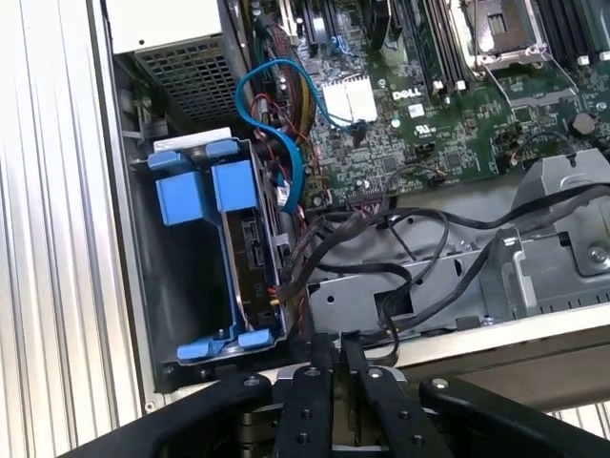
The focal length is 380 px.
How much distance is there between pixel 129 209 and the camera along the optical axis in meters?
0.20

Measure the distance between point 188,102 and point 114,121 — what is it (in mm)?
80

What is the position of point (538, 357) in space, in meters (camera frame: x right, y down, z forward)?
(0.113, 0.059, 0.180)

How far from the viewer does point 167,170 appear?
0.21 m

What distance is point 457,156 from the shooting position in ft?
1.13

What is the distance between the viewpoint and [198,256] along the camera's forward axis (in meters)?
0.30

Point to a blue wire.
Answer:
(294, 156)

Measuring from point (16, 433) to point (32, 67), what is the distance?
358 mm

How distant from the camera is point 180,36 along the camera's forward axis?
0.21 metres

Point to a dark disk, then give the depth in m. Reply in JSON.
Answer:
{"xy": [250, 256], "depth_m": 0.206}

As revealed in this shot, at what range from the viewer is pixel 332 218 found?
33.8 cm

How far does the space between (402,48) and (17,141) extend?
0.39 metres

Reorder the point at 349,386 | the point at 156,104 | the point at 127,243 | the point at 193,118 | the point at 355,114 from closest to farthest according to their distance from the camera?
the point at 349,386 < the point at 127,243 < the point at 156,104 < the point at 193,118 < the point at 355,114

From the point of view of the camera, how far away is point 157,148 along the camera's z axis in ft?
0.69

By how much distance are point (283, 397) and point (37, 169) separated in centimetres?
39.0

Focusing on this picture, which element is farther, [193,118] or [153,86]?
[193,118]

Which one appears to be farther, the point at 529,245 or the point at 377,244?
the point at 377,244

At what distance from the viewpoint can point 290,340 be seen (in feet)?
0.67

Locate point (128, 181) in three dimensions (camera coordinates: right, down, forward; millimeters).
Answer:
(-95, -28, 202)
